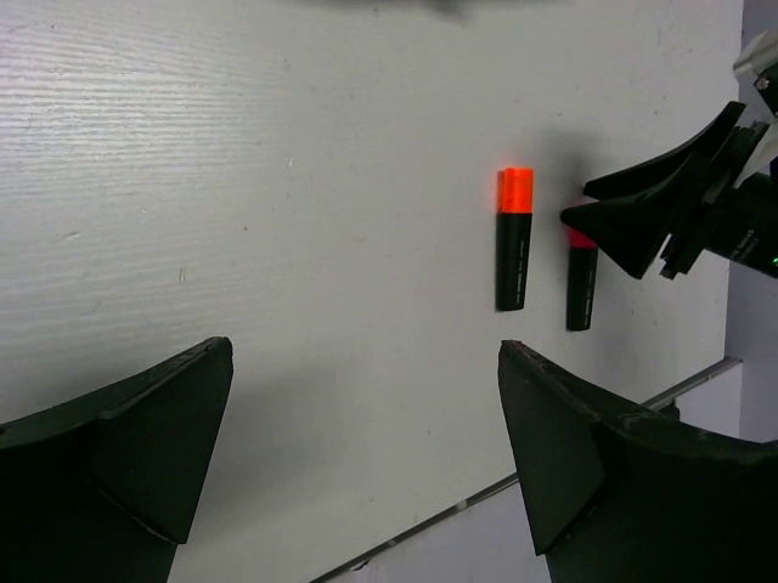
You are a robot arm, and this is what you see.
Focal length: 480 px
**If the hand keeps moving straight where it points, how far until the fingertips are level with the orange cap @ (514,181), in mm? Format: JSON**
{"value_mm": 199}

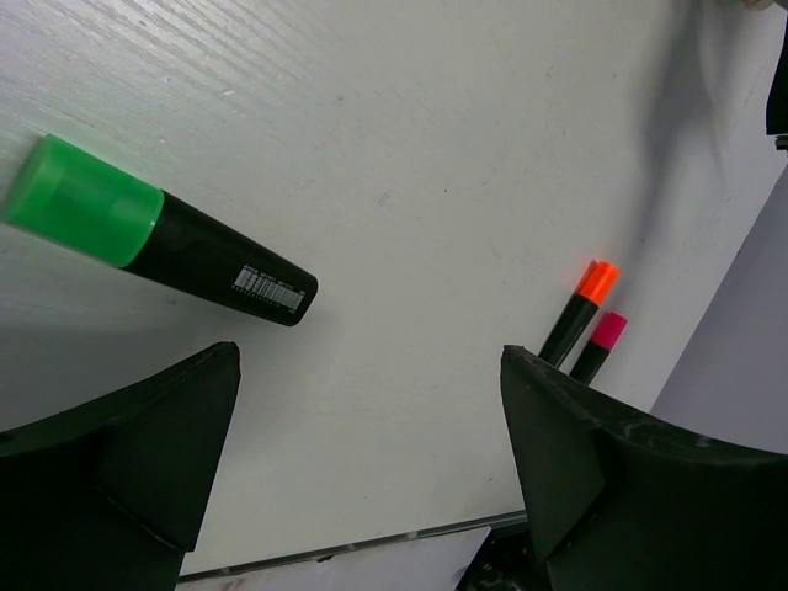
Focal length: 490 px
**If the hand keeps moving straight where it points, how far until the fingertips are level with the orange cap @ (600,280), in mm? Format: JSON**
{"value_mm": 168}

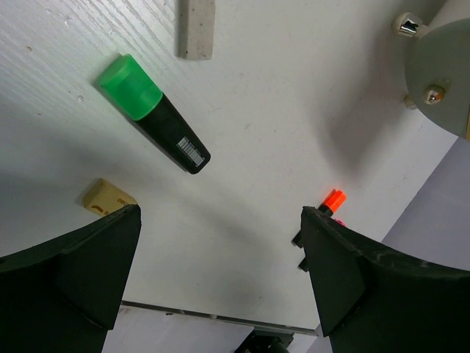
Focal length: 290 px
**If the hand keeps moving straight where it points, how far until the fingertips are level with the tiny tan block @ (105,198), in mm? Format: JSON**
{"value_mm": 35}

